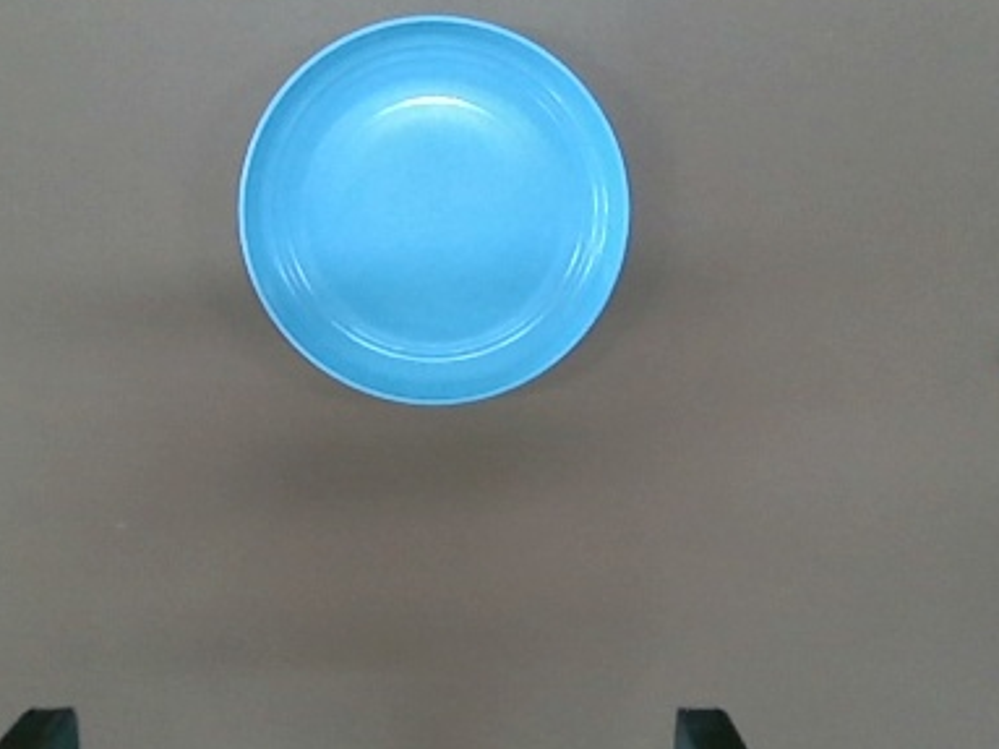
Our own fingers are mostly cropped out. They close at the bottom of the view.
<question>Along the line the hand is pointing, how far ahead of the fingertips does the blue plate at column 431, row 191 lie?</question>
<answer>0.373 metres</answer>
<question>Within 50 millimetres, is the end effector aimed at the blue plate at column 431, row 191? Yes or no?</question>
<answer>no</answer>
